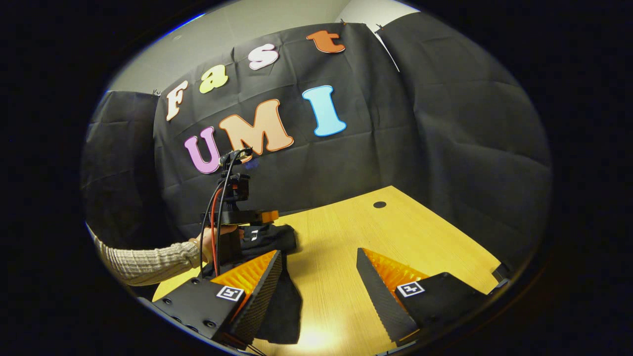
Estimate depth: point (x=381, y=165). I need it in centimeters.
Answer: Around 75.3 centimeters
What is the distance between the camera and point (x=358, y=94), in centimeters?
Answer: Around 64.2 centimeters
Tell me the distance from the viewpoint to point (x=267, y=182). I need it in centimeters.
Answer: Around 82.7 centimeters
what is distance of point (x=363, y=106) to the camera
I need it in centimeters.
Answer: Around 66.1 centimeters
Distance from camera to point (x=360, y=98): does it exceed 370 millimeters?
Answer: Yes
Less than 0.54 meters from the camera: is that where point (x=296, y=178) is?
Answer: No
